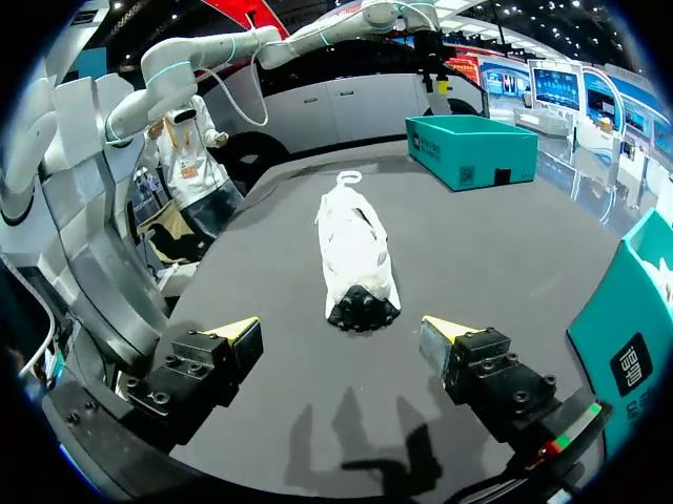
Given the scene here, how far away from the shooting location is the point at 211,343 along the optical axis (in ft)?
0.228

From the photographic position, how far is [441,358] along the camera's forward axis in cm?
8.4

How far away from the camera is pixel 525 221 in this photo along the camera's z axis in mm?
333

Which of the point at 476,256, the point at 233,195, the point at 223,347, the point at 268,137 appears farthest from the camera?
the point at 268,137

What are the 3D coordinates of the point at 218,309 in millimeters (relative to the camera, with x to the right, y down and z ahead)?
(-206, 113, 321)

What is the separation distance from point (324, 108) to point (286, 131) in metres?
0.533

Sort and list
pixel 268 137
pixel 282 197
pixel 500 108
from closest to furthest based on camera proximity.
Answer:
pixel 282 197 → pixel 268 137 → pixel 500 108

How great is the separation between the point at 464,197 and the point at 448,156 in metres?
0.105

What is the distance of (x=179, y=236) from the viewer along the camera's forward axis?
5.432 ft

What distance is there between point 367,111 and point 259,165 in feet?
4.918

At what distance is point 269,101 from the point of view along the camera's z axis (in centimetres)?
217.0

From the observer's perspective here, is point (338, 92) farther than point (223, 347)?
Yes

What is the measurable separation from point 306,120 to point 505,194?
2.465 m

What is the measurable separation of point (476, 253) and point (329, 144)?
2550mm

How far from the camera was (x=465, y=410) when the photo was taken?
0.463 ft

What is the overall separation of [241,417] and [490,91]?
6410 millimetres

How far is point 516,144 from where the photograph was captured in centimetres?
39.0

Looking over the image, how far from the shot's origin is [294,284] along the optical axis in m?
0.341

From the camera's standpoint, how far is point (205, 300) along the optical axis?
34.3 centimetres

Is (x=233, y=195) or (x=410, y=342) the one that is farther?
(x=233, y=195)

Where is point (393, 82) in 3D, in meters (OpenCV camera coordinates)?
(0.613, -1.863, 2.071)

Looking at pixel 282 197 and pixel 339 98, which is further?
pixel 339 98

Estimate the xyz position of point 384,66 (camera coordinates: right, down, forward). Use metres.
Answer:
(0.511, -2.082, 2.013)
